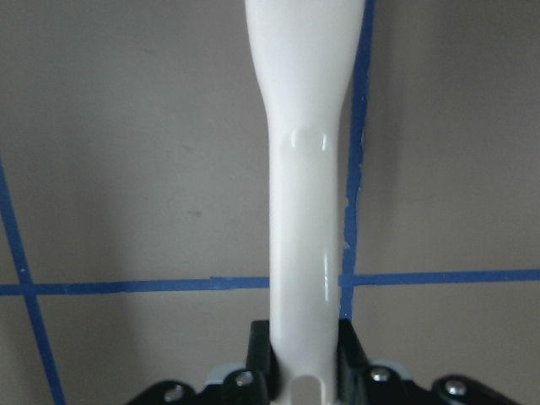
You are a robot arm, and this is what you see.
Depth-wise, of pixel (448, 350) and pixel (409, 125), the nearer is pixel (409, 125).
The z-distance from the camera to pixel (251, 277) is 29.0cm.
Pixel (409, 125) and pixel (104, 70) sit about 19.4cm from each other.
The front-to-back separation from pixel (310, 221) back to pixel (380, 181) is 13.6cm.
